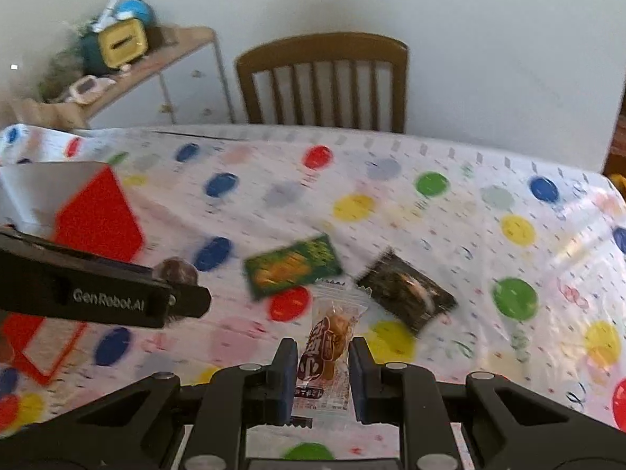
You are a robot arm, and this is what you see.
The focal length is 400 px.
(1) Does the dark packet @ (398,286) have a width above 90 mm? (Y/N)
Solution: N.
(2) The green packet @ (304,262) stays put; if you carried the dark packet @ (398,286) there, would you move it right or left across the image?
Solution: left
